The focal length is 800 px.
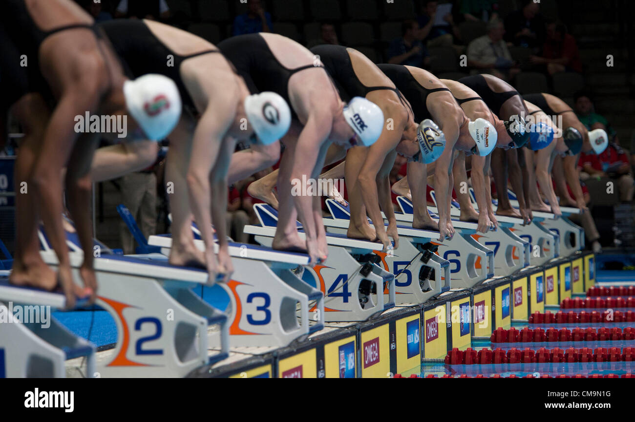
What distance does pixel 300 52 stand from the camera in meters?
4.59

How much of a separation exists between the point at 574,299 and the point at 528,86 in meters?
5.58

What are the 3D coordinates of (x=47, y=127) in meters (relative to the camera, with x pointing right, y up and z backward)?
(-0.97, 0.30, -2.89)

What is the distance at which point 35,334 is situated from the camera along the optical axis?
3299 millimetres

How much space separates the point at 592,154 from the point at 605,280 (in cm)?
223

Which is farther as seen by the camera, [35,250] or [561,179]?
[561,179]

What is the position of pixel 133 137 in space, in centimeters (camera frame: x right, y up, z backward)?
(-74, 30, -324)

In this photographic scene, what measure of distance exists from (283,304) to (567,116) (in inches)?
273

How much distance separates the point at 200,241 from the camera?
159 inches

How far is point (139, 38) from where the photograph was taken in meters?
3.59

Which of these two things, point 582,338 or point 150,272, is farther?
point 582,338

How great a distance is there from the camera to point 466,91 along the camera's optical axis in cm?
759

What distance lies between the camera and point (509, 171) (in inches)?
338

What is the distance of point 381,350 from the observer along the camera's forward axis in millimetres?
4965

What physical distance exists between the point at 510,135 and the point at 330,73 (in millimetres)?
2407

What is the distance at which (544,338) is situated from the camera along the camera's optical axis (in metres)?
6.62

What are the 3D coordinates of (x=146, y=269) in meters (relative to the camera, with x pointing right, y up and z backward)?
(-0.71, -0.24, -3.35)

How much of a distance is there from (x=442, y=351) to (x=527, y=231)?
359 cm

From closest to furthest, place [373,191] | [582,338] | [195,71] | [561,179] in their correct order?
[195,71]
[373,191]
[582,338]
[561,179]

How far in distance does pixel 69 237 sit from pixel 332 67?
9.21ft

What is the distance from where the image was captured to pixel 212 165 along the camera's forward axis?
3396mm
